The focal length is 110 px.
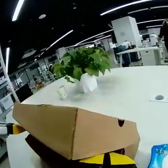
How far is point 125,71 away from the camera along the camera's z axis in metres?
0.92

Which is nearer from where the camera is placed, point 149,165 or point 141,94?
point 149,165

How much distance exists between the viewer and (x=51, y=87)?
1424mm

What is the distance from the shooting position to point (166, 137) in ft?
0.62

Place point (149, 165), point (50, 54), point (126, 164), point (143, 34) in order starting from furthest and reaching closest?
point (50, 54) > point (143, 34) > point (149, 165) > point (126, 164)

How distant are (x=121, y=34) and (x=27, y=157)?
5959 millimetres

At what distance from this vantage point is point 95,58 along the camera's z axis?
23.29 inches

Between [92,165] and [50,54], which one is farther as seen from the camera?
[50,54]

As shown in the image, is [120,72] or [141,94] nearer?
[141,94]

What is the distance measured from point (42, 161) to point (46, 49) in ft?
22.76

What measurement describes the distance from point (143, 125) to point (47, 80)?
20.288 feet

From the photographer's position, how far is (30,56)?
6382 mm

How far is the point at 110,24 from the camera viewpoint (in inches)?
211.80

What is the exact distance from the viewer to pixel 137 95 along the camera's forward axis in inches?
17.42

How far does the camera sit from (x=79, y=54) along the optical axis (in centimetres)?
61.5

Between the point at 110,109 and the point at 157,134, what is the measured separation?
22.6cm

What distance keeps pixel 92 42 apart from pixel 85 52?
6.07 metres

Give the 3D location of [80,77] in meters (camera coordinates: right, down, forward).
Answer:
(-0.021, -0.036, 0.568)

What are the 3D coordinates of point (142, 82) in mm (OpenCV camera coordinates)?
(335, -16, 561)

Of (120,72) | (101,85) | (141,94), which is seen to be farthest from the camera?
(120,72)

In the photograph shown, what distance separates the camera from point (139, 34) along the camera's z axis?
16.245 ft

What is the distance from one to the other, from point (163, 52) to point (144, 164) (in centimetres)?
316.9

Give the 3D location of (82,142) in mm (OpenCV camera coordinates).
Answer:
(-3, 44, 73)
